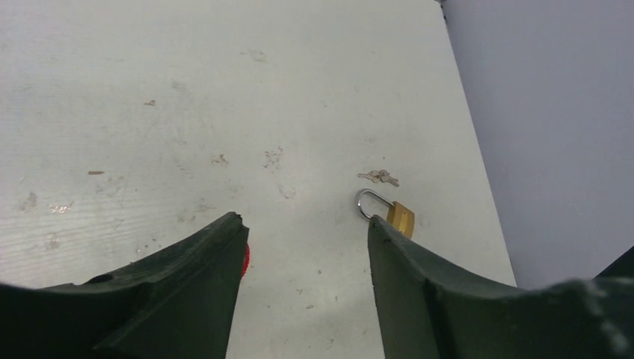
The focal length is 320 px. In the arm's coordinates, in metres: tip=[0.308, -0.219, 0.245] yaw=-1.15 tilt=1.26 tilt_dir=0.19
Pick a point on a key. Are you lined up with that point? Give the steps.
Key: pixel (373, 175)
Spot straight below the gripper: (183, 254)
Offset right in the picture ~ 0.269 m
Offset up in the picture ~ 0.137 m
Picture right, in the arm's axes = (cos(yaw), sin(yaw)) = (cos(-1.15), sin(-1.15)) = (0.408, -0.913)
Picture up, in the arm's axes = (-sin(yaw), cos(yaw)) = (0.913, 0.408)
Move = offset right * picture right + offset up * picture up = 0.269 * (0.408, -0.913) + 0.137 * (0.913, 0.408) = (0.235, -0.190) m
Target = tip + move = (0.308, -0.219) + (0.235, -0.190) = (0.543, -0.409) m
Distance to move = sqrt(0.235**2 + (-0.190)**2) = 0.302 m
Lined up (within 0.02 m)? 0.302 >= 0.02, so no
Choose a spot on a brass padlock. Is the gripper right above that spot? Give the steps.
Brass padlock: pixel (399, 213)
Spot straight below the gripper: (183, 254)
Offset right in the picture ~ 0.308 m
Offset up in the picture ~ 0.078 m
Picture right, in the arm's axes = (cos(yaw), sin(yaw)) = (cos(-1.15), sin(-1.15)) = (0.408, -0.913)
Picture up, in the arm's axes = (-sin(yaw), cos(yaw)) = (0.913, 0.408)
Move = offset right * picture right + offset up * picture up = 0.308 * (0.408, -0.913) + 0.078 * (0.913, 0.408) = (0.197, -0.249) m
Target = tip + move = (0.308, -0.219) + (0.197, -0.249) = (0.505, -0.468) m
Distance to move = sqrt(0.197**2 + (-0.249)**2) = 0.318 m
Lined up (within 0.02 m)? 0.318 >= 0.02, so no
